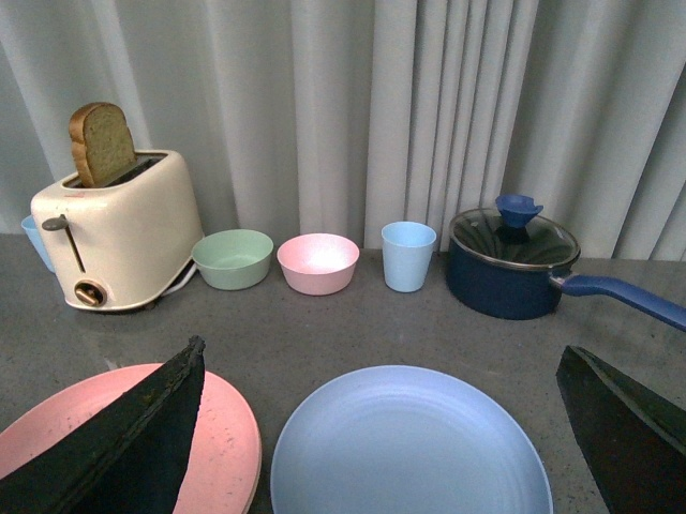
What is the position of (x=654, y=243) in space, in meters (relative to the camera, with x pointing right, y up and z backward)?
(0.487, 0.029, -0.662)

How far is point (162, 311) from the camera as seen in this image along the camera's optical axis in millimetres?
552

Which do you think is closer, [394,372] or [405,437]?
[405,437]

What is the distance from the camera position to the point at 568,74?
556 millimetres

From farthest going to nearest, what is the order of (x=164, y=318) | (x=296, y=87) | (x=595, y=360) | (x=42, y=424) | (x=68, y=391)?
(x=296, y=87) > (x=164, y=318) > (x=68, y=391) > (x=42, y=424) > (x=595, y=360)

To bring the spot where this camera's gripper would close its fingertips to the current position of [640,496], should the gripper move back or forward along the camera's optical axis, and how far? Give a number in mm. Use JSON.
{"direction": "back", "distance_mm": 24}

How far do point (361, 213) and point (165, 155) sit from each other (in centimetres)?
30.8

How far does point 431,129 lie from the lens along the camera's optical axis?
0.587 metres

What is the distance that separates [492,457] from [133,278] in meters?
0.434

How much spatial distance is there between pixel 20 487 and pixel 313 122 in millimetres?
571

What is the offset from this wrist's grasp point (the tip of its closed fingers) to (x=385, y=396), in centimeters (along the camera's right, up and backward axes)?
(3.4, -11.1, -32.2)

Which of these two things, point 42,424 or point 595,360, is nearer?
point 595,360

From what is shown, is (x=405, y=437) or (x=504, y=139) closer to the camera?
(x=405, y=437)

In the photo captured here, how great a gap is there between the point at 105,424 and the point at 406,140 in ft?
1.905

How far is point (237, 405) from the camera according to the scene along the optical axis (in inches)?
15.32

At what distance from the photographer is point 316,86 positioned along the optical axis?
55.8cm

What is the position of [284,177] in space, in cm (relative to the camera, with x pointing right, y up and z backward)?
(-9.2, 13.3, -66.8)

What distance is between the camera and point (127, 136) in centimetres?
56.8

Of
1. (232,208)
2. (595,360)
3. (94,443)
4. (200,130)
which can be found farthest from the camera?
(232,208)

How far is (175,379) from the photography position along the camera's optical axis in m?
0.084

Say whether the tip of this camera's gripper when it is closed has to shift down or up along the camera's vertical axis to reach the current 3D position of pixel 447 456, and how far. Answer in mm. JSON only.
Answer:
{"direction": "down", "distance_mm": 148}

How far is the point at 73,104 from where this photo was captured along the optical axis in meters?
0.611

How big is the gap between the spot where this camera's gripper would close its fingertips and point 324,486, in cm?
29.4

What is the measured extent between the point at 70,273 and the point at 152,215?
11.4 centimetres

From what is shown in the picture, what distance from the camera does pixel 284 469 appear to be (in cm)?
34.1

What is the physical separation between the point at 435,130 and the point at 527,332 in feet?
0.967

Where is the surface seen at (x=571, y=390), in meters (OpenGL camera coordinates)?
(0.051, -0.029, -0.095)
